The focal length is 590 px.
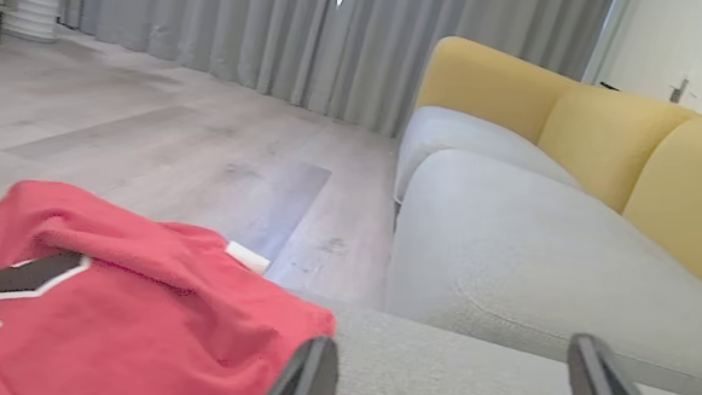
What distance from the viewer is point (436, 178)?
1.294m

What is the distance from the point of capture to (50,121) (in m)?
1.982

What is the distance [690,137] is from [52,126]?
179.9 centimetres

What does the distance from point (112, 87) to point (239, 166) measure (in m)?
0.891

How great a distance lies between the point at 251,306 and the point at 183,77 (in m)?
3.267

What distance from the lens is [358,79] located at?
3758 millimetres

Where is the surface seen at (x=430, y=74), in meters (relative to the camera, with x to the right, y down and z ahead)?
(0.387, -0.576, 2.924)

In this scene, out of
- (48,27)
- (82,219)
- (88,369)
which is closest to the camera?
(88,369)

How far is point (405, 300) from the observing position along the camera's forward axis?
2.665 ft

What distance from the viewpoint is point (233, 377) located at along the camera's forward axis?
259mm

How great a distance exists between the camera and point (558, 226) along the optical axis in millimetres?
985

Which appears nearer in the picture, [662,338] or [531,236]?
[662,338]

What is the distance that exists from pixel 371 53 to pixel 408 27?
0.875 ft

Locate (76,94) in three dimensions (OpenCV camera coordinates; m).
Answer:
(-0.974, -0.354, 2.398)

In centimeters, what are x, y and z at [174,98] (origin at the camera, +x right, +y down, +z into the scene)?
(-75.7, -41.8, 286.9)

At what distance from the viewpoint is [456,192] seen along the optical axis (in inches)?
43.74

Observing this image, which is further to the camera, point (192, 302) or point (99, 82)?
point (99, 82)

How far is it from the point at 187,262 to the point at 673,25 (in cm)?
277.4

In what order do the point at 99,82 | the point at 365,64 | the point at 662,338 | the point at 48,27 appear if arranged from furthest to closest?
the point at 365,64 > the point at 48,27 > the point at 99,82 > the point at 662,338

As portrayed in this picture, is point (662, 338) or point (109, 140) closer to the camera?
point (662, 338)

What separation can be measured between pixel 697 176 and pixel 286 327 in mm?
1312

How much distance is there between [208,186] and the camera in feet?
6.009

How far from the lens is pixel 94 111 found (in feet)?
7.364
